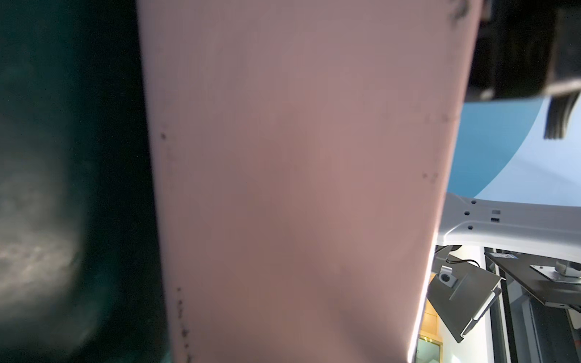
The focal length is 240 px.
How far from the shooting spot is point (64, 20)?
0.046m

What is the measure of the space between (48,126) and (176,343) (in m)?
0.057

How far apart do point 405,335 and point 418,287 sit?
15 mm

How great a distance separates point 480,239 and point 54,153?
1.426ft

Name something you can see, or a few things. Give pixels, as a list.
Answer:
- case (303, 199)

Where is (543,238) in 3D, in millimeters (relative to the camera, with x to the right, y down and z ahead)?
(327, 69, 308)

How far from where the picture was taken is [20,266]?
47 millimetres

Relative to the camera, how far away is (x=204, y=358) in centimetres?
6.7

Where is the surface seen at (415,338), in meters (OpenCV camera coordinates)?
(0.037, 0.043, 0.069)

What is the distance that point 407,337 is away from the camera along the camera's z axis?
0.221 ft

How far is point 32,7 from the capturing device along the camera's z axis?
0.136 ft

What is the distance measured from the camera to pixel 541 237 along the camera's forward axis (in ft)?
1.013

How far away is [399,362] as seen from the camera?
0.227 feet

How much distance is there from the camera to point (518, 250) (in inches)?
12.86

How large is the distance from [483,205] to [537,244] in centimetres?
7.3
